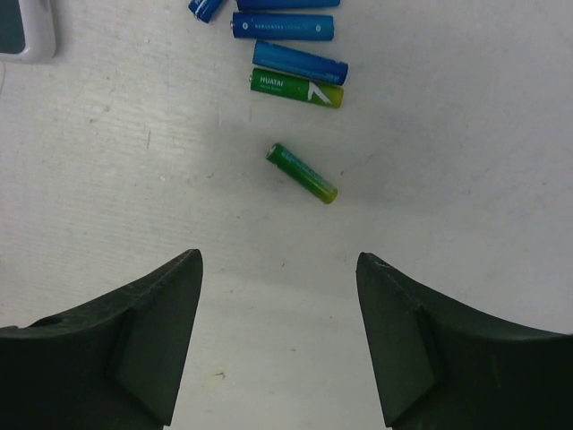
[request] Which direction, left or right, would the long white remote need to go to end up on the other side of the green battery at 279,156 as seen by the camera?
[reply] Right.
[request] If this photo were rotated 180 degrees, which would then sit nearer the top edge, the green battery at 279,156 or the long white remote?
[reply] The green battery.
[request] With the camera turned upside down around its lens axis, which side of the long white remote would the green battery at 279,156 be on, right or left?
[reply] Left.
